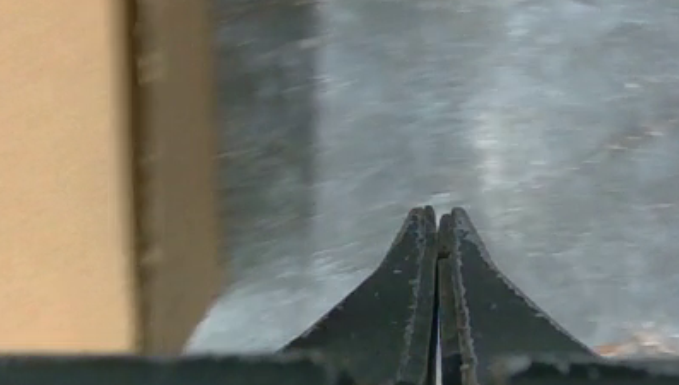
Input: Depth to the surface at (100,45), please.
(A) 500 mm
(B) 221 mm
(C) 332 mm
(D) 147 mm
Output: (D)
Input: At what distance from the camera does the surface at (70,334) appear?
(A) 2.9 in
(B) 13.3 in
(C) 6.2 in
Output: (C)
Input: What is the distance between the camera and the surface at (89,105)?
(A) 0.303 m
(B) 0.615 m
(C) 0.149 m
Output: (C)
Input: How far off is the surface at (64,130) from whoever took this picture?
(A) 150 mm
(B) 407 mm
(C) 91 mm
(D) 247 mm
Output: (A)
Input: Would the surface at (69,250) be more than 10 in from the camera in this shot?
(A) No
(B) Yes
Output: (A)
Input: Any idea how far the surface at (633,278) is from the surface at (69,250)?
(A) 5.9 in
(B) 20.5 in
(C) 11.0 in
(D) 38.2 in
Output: (A)
